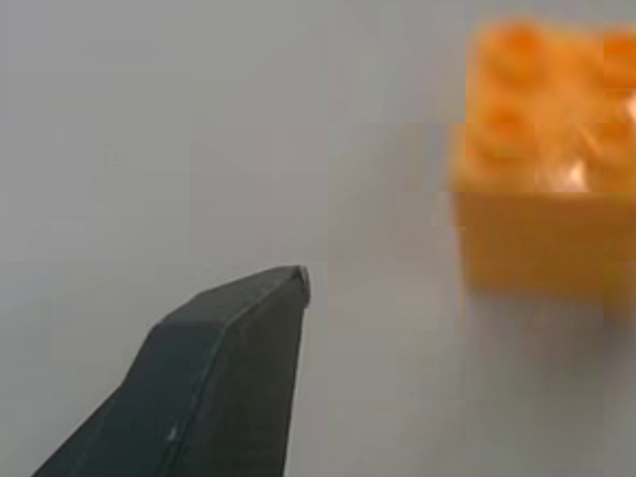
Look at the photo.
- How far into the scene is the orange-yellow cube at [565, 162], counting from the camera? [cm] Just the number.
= 12.2
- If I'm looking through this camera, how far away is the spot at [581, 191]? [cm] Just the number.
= 11.9
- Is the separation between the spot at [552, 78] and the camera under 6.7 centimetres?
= no
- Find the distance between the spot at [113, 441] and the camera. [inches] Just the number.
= 2.6
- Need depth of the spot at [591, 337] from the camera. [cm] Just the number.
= 13.7
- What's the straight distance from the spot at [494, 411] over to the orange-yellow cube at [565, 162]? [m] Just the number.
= 0.041
